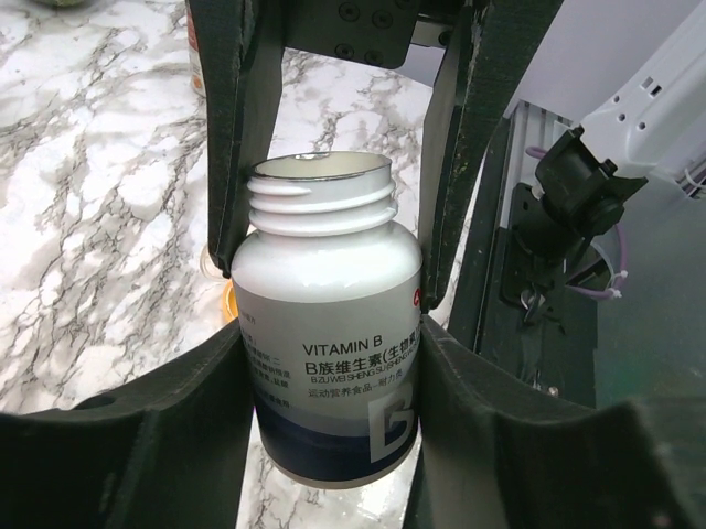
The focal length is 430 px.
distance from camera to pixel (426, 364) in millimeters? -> 116
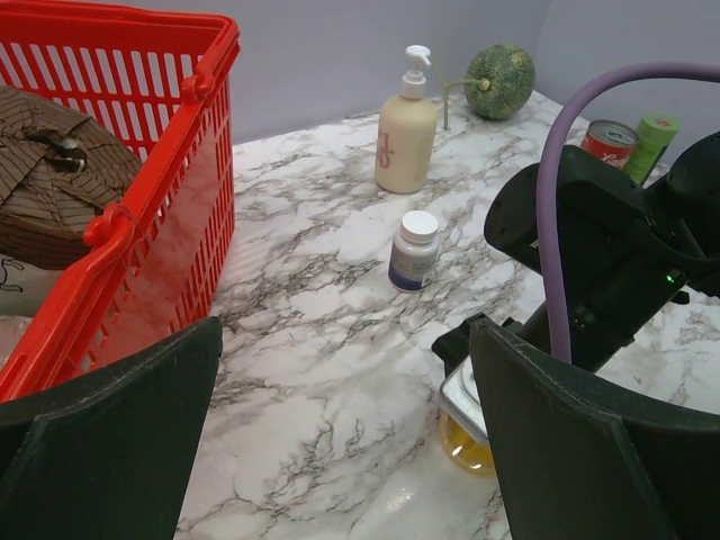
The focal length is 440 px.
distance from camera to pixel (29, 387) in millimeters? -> 154
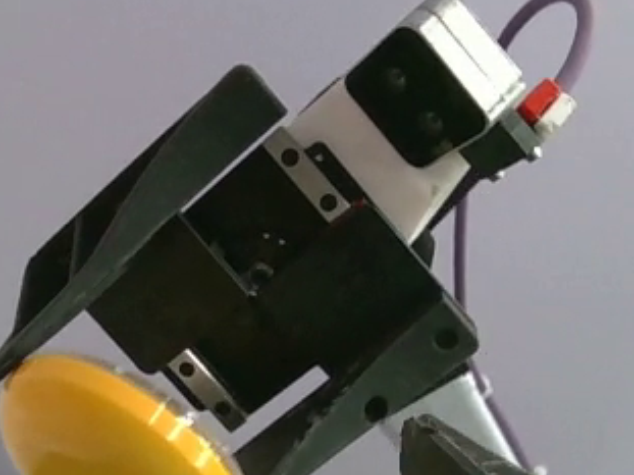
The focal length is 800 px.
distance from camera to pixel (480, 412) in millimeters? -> 425
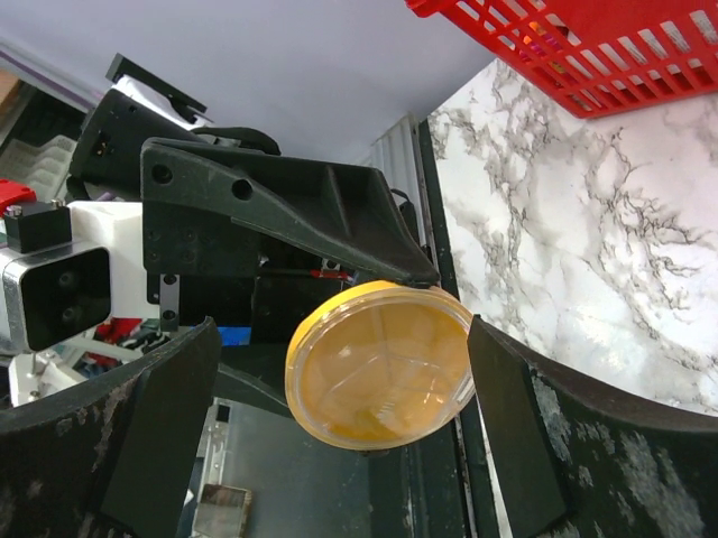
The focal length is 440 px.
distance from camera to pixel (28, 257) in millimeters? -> 178
